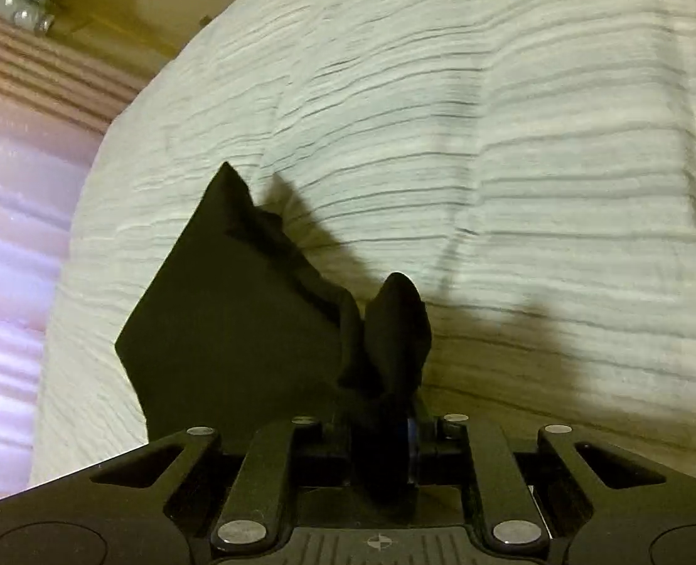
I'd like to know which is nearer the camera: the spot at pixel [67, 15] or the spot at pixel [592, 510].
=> The closer one is the spot at pixel [592, 510].
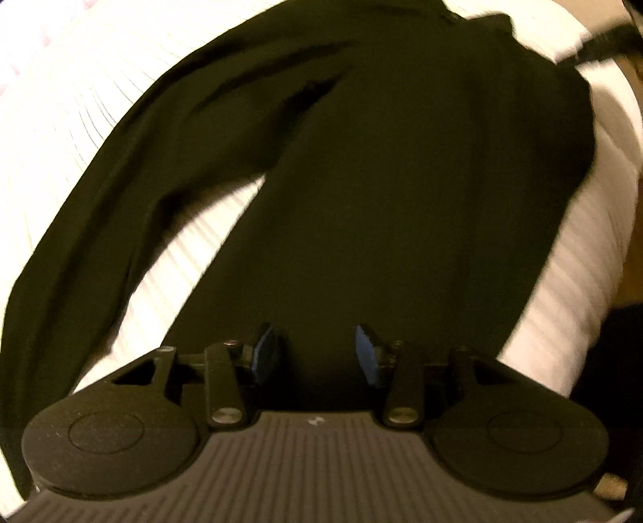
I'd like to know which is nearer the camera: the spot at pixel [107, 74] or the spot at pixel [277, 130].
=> The closer one is the spot at pixel [277, 130].
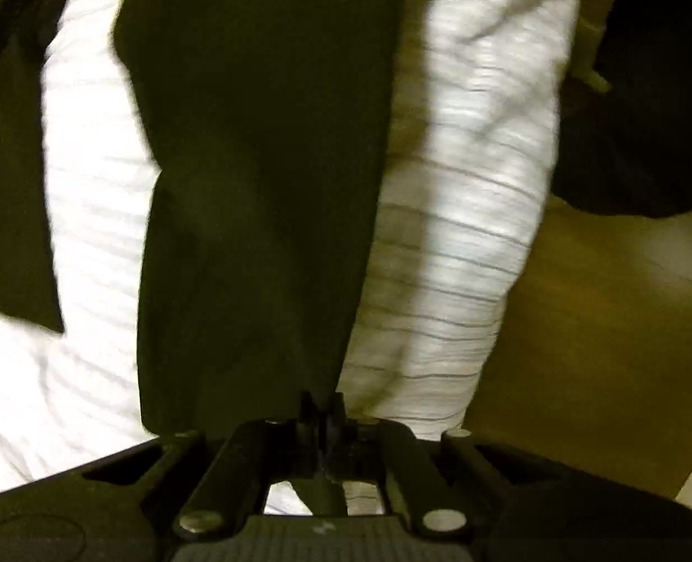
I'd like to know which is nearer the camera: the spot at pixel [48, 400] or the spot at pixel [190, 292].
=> The closer one is the spot at pixel [190, 292].
